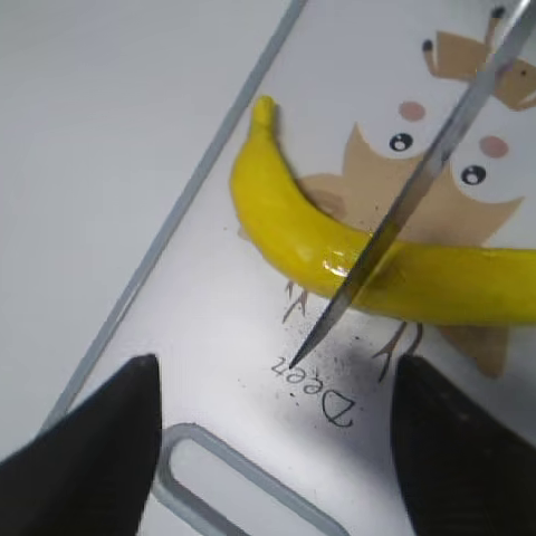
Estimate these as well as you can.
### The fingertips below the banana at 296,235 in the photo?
Yes.

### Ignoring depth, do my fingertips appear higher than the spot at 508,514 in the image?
Yes.

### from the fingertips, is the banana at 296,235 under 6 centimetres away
No.

